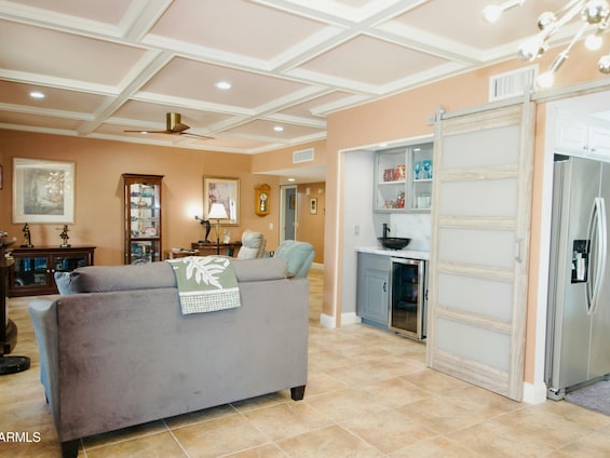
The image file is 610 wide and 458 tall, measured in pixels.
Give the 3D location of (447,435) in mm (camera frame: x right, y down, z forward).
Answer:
(868, 1258, 2719)

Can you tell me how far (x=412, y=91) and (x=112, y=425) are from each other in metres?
3.61

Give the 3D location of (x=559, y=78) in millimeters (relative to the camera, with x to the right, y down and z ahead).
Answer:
(1746, -1032, 3053)

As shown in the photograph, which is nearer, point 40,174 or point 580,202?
point 580,202

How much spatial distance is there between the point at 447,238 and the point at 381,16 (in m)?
1.87

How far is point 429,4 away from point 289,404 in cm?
274

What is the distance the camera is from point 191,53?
3508 millimetres

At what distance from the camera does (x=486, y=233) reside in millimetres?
3477

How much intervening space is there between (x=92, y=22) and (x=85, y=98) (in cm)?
220

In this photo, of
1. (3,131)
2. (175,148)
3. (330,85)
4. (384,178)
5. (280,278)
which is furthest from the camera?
(175,148)

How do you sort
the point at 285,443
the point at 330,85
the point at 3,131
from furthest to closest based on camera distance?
the point at 3,131
the point at 330,85
the point at 285,443

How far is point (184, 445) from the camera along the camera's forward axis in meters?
2.54

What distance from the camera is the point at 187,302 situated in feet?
8.58

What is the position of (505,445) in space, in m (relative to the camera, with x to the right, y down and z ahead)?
(1.17, 1.27, 2.61)

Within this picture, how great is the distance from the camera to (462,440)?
267 cm

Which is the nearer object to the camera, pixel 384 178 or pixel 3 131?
pixel 384 178

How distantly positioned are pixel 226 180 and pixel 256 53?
5.07 metres

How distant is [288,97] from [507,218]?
8.69 ft

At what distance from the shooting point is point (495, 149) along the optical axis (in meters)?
3.42

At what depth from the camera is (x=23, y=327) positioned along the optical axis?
497 centimetres

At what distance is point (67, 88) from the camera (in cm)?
450

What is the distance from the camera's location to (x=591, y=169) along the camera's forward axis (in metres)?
3.34

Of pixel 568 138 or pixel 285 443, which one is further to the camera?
pixel 568 138
